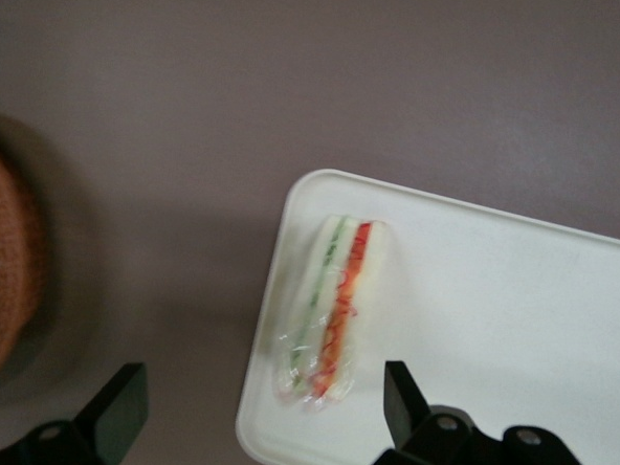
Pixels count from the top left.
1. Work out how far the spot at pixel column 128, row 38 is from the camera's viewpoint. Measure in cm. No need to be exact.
36 centimetres
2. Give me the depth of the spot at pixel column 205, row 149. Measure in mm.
358 millimetres
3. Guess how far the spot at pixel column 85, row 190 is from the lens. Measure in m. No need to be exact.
0.38 metres
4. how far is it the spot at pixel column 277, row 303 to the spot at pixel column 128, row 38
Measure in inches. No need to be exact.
11 inches
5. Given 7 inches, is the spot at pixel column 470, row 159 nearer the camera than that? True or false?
False
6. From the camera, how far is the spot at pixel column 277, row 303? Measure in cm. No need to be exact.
36 centimetres
